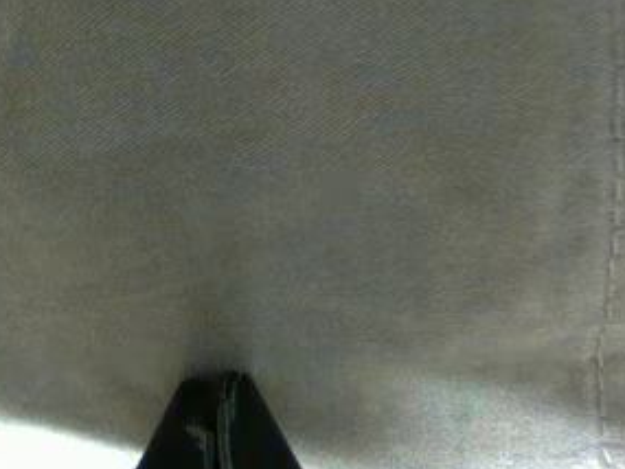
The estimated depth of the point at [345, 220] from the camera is 4 in.
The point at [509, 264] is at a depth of 4 in.
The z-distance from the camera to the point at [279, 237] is 4 in.
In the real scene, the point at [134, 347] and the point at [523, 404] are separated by 2 in, point to point.
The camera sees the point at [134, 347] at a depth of 4 in.
